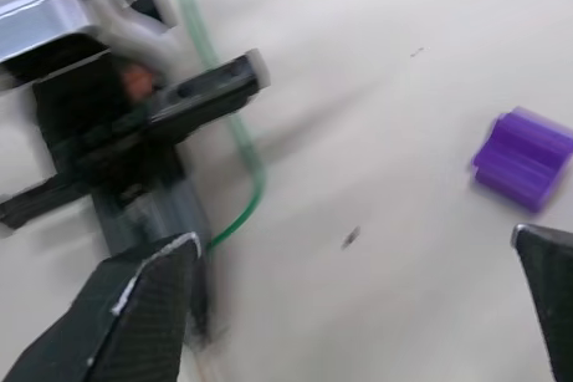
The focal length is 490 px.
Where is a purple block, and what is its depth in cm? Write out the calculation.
Pixel: (527, 151)
Edge pixels: (502, 195), (546, 120)
Size in the image = sqrt((546 - 502)**2 + (195 - 120)**2) = 87 px
Real size ~ 3.2 cm
Depth = focal length * real size / size in the image = 490 * 3.2 / 87 = 18.0 cm
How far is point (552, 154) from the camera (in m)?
0.175
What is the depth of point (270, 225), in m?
0.203
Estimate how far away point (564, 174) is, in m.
0.200
